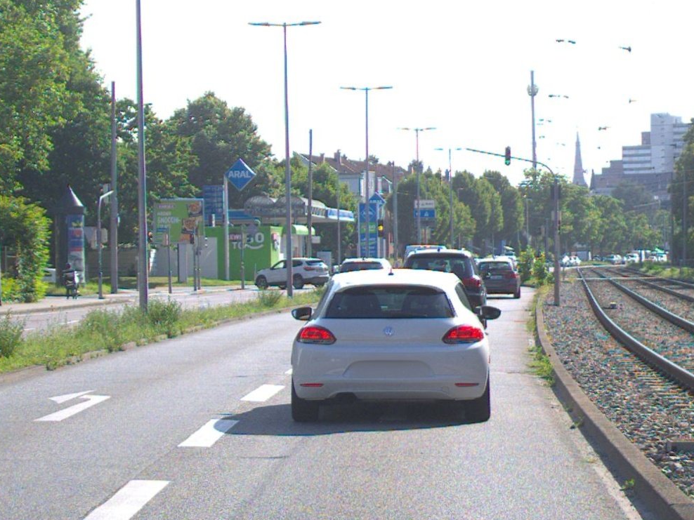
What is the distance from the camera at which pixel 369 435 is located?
20.9 metres

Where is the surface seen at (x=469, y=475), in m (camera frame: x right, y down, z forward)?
(0.87, 1.52, 17.10)

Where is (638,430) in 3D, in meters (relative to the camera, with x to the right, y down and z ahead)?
(2.50, 1.45, 20.54)

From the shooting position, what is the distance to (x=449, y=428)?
21749 millimetres

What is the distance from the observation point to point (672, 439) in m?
19.1

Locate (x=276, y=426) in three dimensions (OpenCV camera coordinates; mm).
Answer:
(-648, 1521, 22164)

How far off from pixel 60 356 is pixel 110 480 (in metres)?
17.3

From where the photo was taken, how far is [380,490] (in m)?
15.9

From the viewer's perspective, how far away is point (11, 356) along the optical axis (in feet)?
98.9

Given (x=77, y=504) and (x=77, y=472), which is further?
(x=77, y=472)

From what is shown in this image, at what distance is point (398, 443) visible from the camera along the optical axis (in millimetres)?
20006

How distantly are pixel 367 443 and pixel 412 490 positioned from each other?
429 centimetres

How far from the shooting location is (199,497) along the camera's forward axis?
51.2ft

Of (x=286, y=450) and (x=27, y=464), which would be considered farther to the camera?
(x=286, y=450)

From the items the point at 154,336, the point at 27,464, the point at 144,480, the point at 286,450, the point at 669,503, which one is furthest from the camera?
the point at 154,336

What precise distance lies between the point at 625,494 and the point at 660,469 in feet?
1.10

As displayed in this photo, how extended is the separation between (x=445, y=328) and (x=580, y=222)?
48.1 metres

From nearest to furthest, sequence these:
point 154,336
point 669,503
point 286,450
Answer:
point 669,503 < point 286,450 < point 154,336

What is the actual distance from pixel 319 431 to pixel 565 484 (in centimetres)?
485

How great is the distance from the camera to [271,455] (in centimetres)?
1879

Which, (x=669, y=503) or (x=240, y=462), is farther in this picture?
(x=240, y=462)

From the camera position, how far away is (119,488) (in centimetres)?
1602

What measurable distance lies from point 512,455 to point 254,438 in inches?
103
